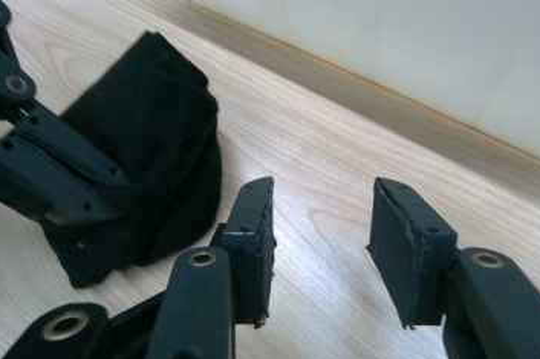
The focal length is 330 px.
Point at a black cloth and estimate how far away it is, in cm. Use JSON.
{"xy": [143, 113], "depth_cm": 12.4}
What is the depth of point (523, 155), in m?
0.157
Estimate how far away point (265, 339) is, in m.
0.123
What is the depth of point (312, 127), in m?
0.173
